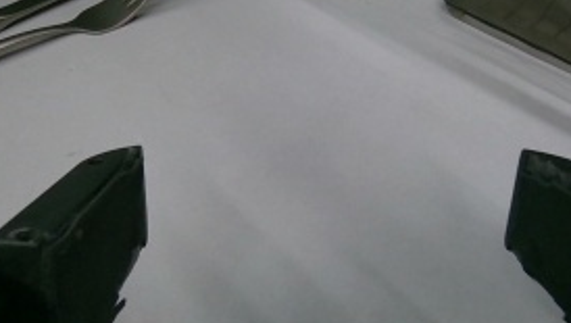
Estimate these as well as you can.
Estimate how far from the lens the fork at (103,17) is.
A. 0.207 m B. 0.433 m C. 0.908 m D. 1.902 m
A
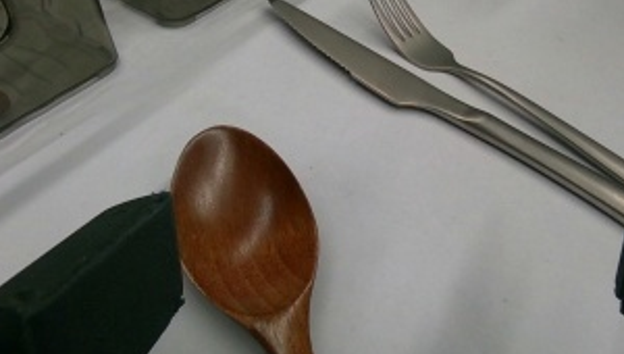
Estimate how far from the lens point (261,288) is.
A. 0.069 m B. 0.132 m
B
